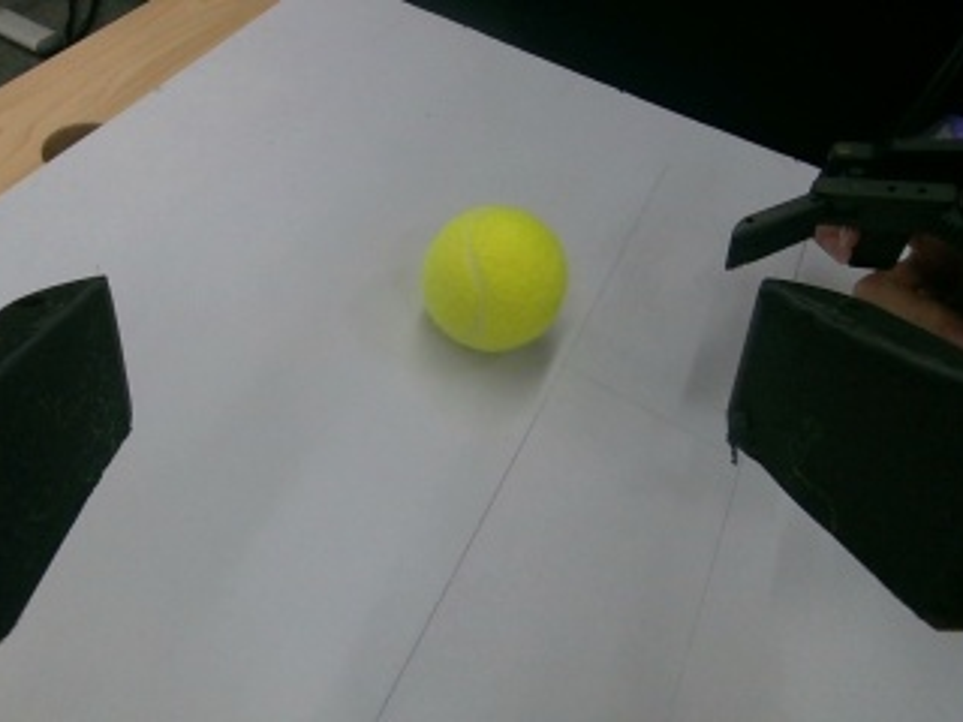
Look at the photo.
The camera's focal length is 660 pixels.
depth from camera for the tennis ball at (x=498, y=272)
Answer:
About 27.5 centimetres from the camera.
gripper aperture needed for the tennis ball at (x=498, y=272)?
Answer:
Around 6.4 centimetres, I'd say.
